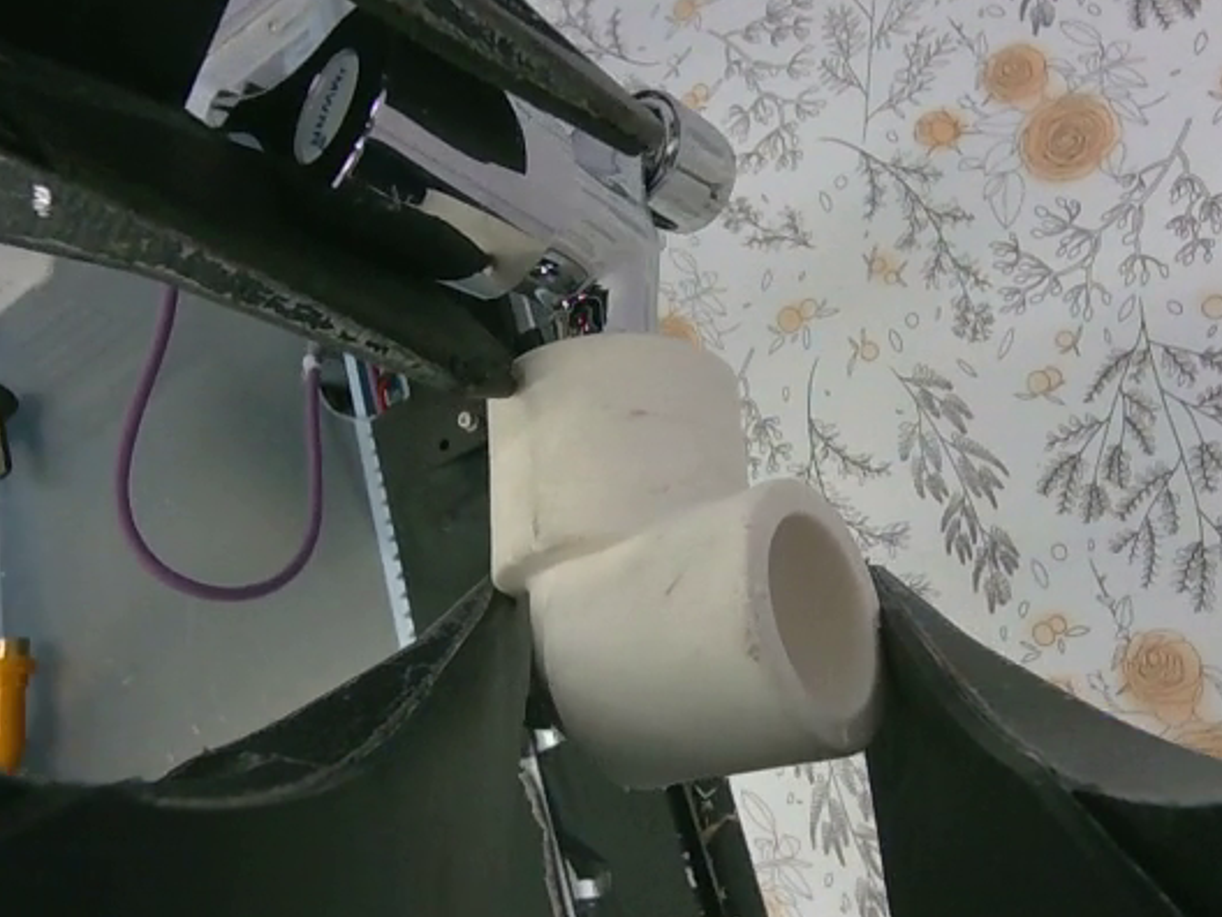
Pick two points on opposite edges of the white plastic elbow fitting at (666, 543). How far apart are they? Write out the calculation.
Physical size ≈ 6.0 cm
Opposite edges: (570, 339), (771, 767)
Size in pixels = √((771 − 570)² + (767 − 339)²) = 473 px
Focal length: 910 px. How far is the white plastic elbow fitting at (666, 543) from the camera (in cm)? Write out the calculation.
Distance = focal length × physical size / size in pixels = 910 × 6.0 / 473 = 11.5 cm
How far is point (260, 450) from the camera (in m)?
0.552
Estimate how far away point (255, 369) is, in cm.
56.8
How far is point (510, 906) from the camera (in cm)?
41.6
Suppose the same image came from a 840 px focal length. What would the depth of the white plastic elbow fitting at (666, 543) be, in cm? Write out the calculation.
Distance = focal length × physical size / size in pixels = 840 × 6.0 / 473 = 10.7 cm
